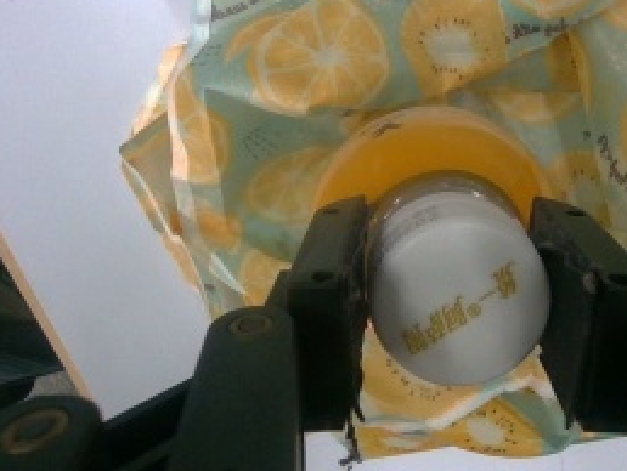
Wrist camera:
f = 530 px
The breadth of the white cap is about 0.031 meters.
